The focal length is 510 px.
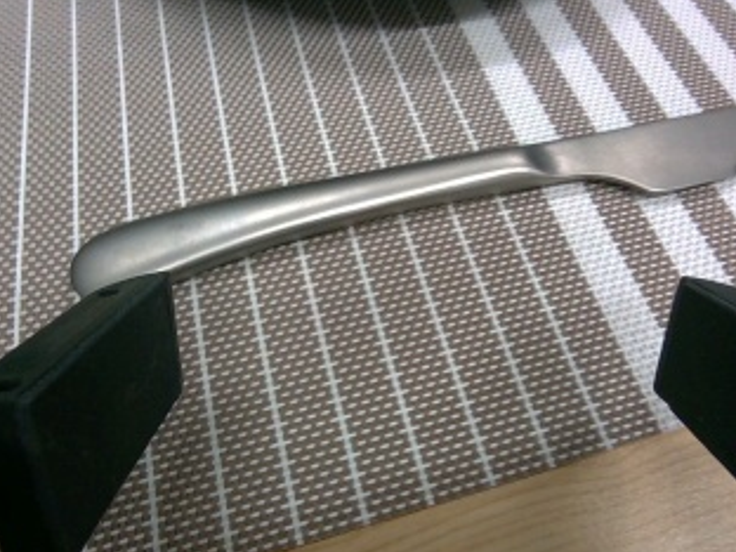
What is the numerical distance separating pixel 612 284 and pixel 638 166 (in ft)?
0.11

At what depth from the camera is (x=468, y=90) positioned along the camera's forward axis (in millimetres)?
146

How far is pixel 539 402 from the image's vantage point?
0.11 m

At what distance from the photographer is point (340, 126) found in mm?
139

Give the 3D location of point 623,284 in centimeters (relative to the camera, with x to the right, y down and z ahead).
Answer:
(6.0, 0.2, 12.0)

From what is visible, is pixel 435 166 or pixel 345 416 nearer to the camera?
pixel 345 416

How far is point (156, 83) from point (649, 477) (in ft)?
0.51

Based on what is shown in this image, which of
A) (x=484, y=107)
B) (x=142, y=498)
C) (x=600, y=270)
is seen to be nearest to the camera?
(x=142, y=498)

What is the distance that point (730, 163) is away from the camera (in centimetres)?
13.3

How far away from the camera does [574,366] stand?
0.11 metres

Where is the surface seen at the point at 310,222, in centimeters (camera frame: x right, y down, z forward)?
(-1.4, -1.2, 12.0)

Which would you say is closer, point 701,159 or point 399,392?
point 399,392

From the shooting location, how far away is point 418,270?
0.12 m

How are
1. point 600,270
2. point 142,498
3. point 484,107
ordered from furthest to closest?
point 484,107, point 600,270, point 142,498

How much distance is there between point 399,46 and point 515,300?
86 millimetres

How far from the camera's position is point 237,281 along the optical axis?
0.12 meters

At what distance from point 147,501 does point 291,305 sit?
0.05 metres

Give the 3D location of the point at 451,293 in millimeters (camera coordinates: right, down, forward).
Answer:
(19, 4, 118)

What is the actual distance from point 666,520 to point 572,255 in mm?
59

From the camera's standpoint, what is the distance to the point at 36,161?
5.16 inches

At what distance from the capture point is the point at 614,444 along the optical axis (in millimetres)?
104

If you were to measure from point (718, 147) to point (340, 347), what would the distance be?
113 mm
